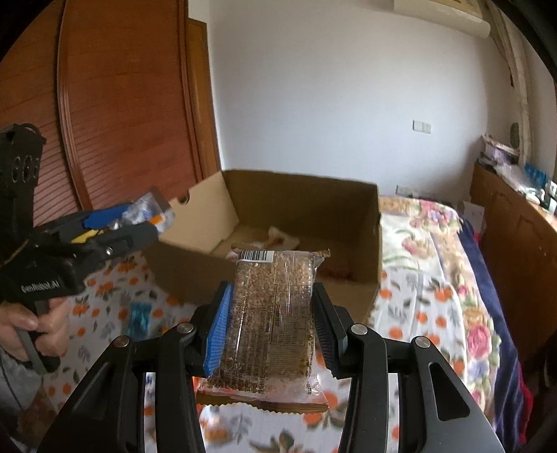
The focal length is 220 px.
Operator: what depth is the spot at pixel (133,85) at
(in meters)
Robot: 0.642 meters.
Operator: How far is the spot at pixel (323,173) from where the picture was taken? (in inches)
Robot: 76.3 inches.
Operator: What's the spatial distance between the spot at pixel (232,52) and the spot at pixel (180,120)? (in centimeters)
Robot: 125.7 centimeters.
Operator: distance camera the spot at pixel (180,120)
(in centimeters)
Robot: 96.9 centimeters.
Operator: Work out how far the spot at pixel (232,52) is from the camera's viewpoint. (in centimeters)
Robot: 157.1 centimeters.
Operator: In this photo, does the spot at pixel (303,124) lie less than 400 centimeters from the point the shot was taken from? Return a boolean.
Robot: True
